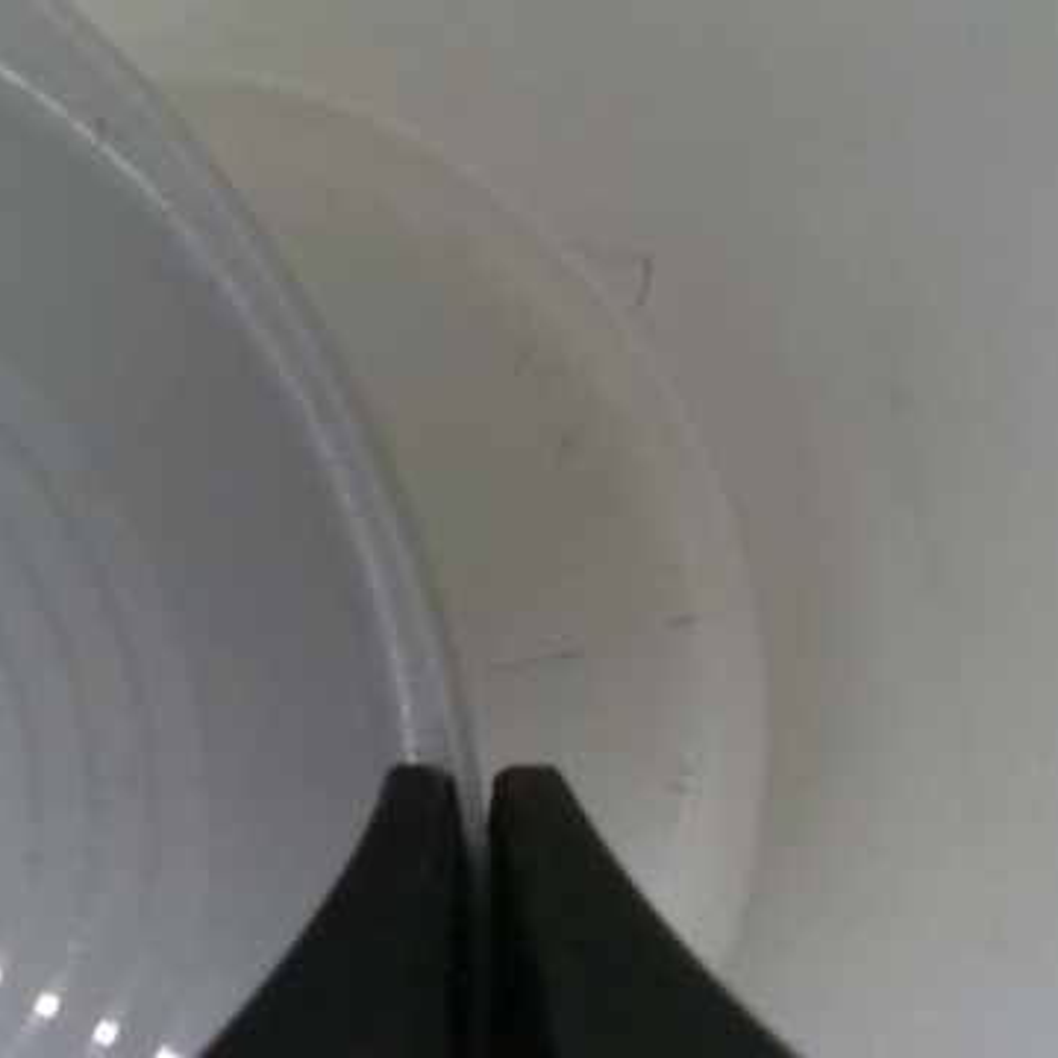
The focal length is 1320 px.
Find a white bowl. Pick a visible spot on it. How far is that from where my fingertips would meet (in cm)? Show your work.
Where the fingertips would meet: pixel (459, 894), depth ≈ 11.9 cm
White bowl: pixel (601, 589), depth ≈ 18.9 cm
Ahead = object depth - fingertip depth = 18.9 - 11.9 = 7.0 cm
Right of the fingertips ≈ 2.4 cm
Down from the fingertips ≈ -2.4 cm
Straight-line distance = √(ahead² + right² + down²) = √(7.0² + 2.4² + (-2.4)²) = 7.8 cm
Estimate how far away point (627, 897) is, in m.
0.093
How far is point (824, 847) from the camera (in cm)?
18.4
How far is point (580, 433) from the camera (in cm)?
18.9
